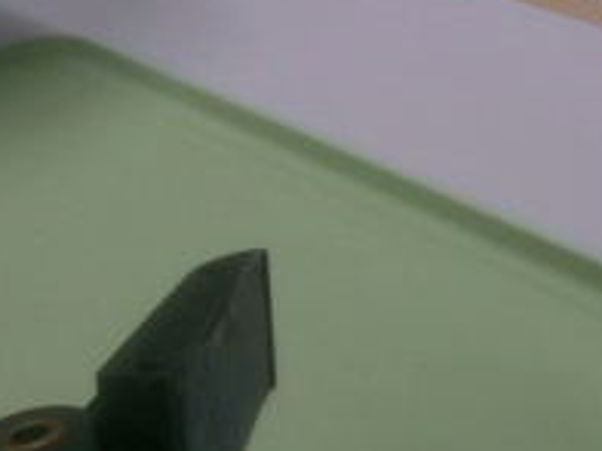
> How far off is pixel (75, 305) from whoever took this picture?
~270 mm
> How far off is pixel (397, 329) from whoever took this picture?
~252 mm
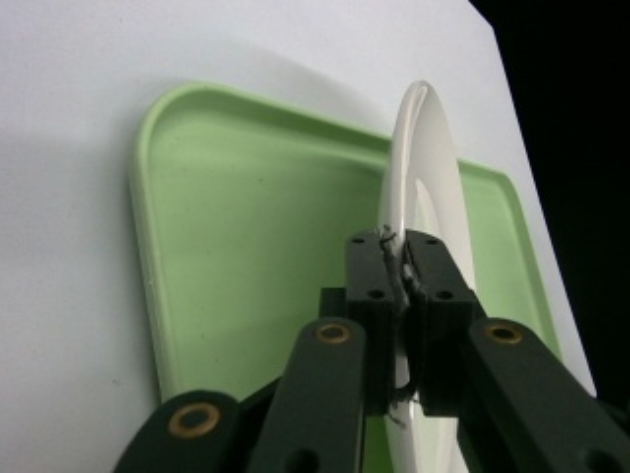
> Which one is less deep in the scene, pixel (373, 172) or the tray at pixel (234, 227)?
the tray at pixel (234, 227)
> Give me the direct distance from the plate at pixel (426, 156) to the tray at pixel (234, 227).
~113 mm
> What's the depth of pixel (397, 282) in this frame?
~99 mm
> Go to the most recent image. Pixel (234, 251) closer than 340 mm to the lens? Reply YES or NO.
YES
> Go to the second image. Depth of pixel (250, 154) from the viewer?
~176 mm
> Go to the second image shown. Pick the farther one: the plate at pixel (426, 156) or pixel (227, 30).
the plate at pixel (426, 156)
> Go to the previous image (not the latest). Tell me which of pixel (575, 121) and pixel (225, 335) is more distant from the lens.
pixel (575, 121)
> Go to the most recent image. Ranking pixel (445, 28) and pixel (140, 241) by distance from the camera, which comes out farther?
pixel (445, 28)
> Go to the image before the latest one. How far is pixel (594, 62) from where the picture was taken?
~396 mm
